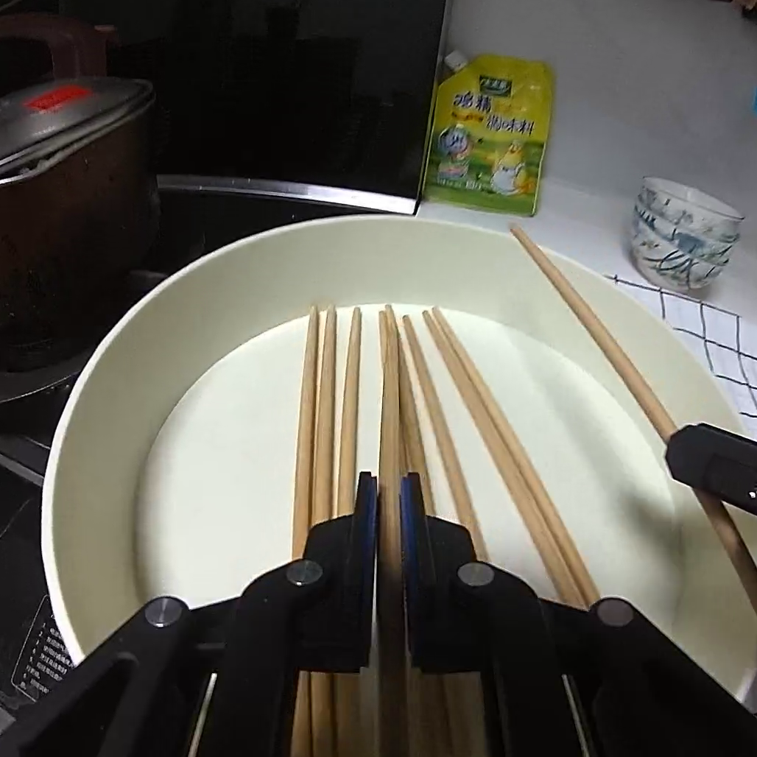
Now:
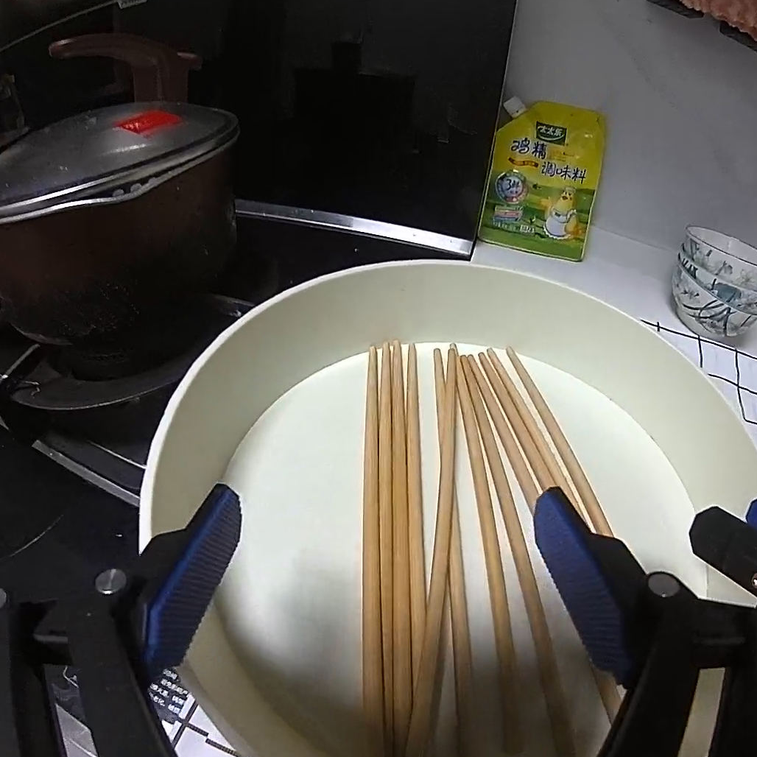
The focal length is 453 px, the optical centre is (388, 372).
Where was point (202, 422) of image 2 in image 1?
[118, 404]
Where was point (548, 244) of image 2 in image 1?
[496, 200]
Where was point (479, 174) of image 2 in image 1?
[421, 131]
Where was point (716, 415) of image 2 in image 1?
[684, 367]
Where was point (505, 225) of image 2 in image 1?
[450, 182]
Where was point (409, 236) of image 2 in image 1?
[349, 198]
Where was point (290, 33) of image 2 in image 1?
[220, 1]
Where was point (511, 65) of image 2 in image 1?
[452, 20]
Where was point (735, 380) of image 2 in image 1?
[701, 333]
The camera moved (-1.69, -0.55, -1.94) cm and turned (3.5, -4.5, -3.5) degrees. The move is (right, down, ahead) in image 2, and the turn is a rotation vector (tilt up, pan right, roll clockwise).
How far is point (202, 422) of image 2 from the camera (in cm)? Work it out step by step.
In image 1: (118, 404)
Lens distortion: too large to triangulate
Depth ~ 19.1 cm
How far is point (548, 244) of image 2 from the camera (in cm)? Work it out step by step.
In image 1: (496, 200)
Lens distortion: too large to triangulate
Depth ~ 47.5 cm
